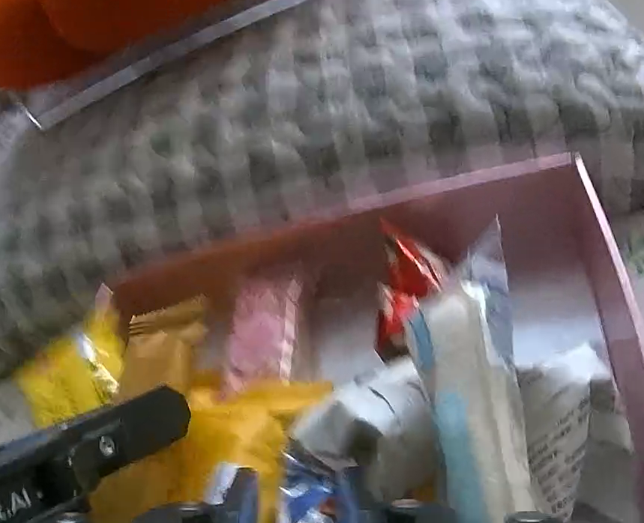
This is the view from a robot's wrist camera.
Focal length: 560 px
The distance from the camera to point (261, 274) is 10.9 inches.
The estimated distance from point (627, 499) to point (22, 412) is 13.9 inches.
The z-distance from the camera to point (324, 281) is 10.9 inches.
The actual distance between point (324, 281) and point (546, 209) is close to 4.4 inches.
